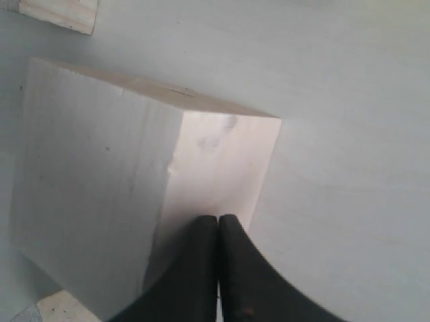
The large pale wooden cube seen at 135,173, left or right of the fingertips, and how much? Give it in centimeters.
2.7 centimeters left
